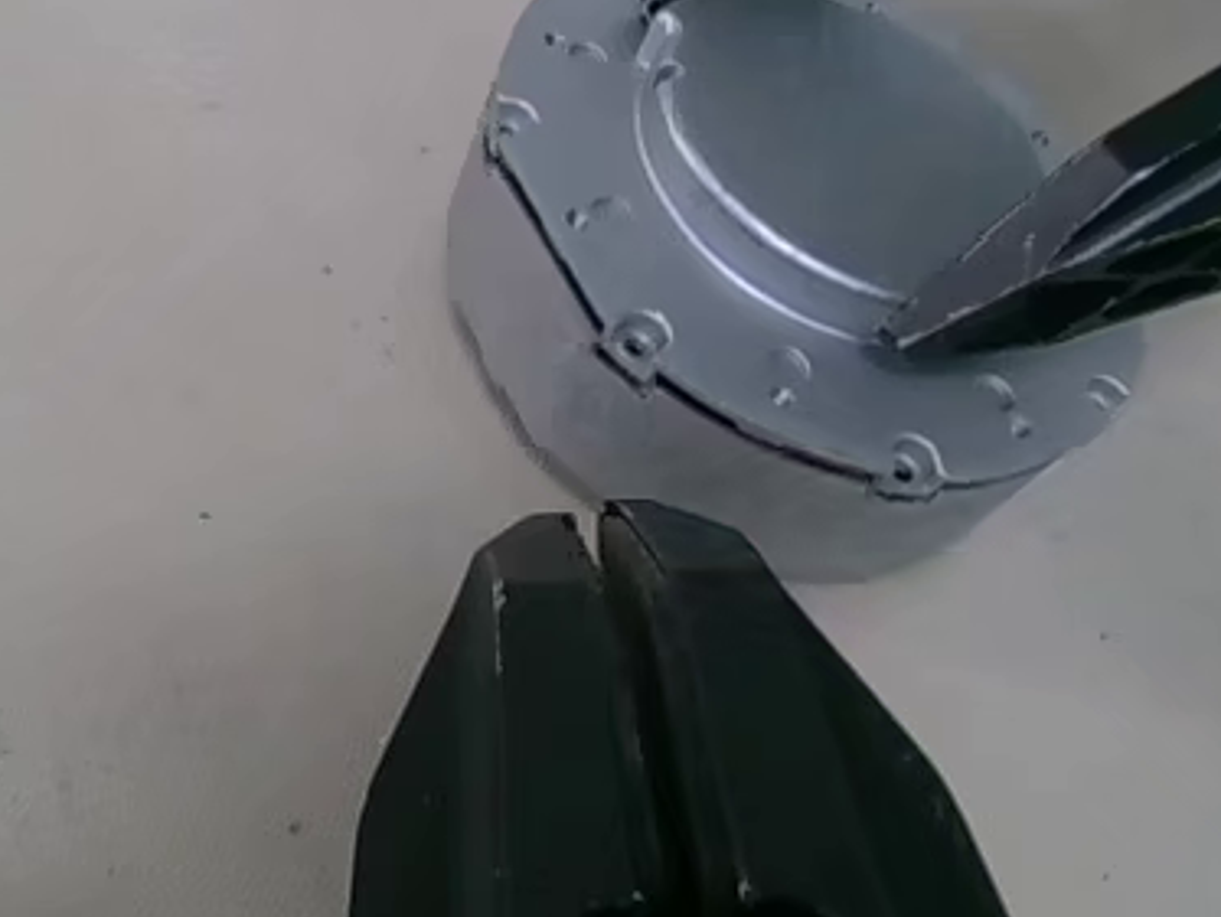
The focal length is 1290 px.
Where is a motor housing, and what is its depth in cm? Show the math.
Position in the image: (706, 468)
Edge pixels: (473, 146), (1123, 404)
Size in the image = √((1123 - 473)² + (404 - 146)²) = 699 px
Real size ≈ 8.5 cm
Distance = focal length · real size / size in the image = 1290 · 8.5 / 699 = 15.7 cm
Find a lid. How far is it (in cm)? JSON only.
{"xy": [808, 181], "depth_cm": 15.8}
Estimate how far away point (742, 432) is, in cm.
14.2
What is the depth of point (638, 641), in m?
0.076
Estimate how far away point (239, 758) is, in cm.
13.9
